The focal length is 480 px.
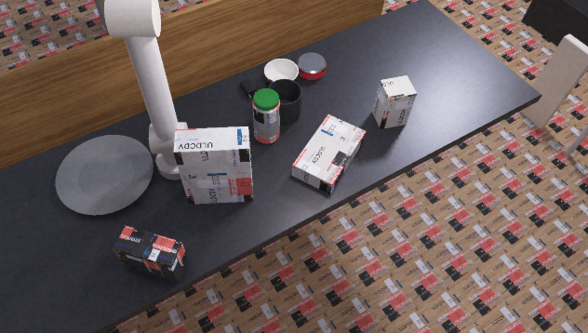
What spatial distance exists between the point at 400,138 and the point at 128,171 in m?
0.706

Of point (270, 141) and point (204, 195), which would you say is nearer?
point (204, 195)

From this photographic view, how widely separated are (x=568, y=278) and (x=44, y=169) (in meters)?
1.949

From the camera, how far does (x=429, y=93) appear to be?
4.468 feet

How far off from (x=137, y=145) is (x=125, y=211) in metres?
0.185

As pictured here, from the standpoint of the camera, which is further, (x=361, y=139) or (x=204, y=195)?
(x=361, y=139)

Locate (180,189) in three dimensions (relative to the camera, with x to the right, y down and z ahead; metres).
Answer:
(-0.277, 0.056, 1.159)

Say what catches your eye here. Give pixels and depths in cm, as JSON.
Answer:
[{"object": "box", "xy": [394, 101], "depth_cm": 119.7}, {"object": "plate", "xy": [104, 175], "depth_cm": 116.9}, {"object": "mug", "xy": [287, 96], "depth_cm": 131.1}]

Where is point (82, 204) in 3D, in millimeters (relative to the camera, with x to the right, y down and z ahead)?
(-502, 89, 1113)

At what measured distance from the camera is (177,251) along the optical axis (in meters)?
0.970

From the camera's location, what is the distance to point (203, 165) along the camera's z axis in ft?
3.290

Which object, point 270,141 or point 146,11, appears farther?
point 270,141

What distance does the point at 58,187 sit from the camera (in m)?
1.132

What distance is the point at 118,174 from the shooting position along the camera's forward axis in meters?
1.172

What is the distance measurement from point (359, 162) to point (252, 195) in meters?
0.293

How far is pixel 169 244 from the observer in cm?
97.8

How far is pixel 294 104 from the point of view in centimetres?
122.3

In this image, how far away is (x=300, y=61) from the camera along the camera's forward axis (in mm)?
1369
